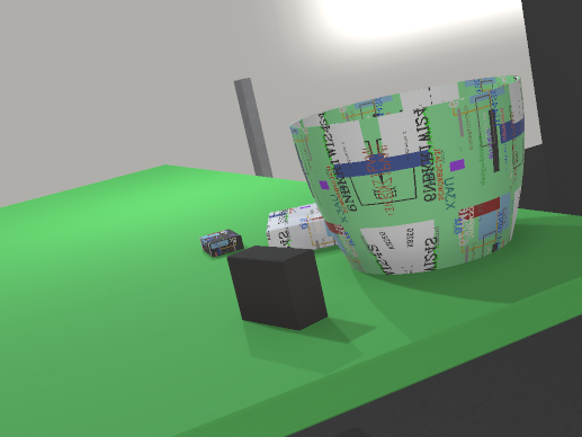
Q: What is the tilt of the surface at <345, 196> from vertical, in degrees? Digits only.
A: 11
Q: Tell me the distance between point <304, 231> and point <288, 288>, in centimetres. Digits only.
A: 26.3
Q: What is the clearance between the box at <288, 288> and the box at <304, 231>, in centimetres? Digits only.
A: 18.2
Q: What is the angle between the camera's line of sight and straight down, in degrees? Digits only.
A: 79
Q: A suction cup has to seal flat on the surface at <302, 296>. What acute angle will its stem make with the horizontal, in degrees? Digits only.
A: 0
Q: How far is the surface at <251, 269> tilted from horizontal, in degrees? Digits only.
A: 90
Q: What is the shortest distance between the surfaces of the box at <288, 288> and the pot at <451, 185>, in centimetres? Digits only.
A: 7.8
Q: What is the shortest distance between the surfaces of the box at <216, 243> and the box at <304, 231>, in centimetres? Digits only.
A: 3.7
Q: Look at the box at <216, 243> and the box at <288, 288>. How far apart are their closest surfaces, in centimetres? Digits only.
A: 26.5
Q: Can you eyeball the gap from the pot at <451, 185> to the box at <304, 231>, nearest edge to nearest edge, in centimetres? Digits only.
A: 3.3
